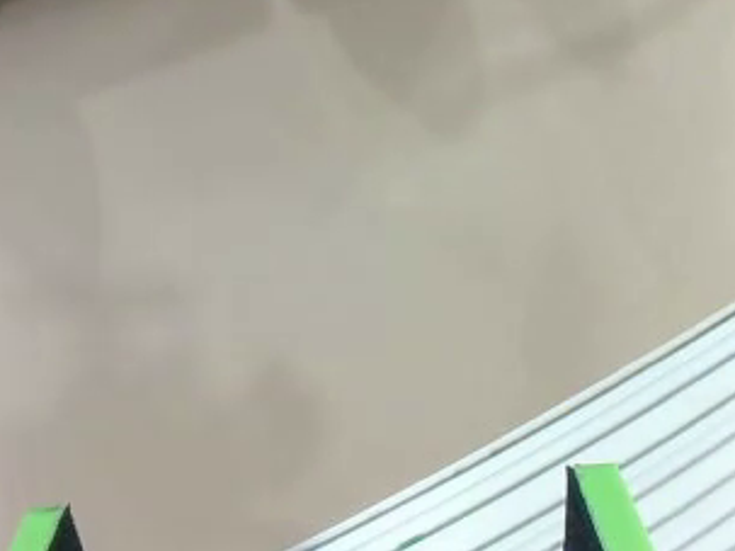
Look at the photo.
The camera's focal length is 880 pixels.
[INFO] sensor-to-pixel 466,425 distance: 0.492 m
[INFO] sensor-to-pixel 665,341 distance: 0.519 m
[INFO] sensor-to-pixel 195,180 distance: 0.465 m
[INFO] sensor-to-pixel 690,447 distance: 0.672 m
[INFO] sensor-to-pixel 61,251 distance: 0.450 m
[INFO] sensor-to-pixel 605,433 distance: 0.658 m
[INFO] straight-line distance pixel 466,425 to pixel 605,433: 0.212 m
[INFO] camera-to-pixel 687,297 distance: 0.522 m
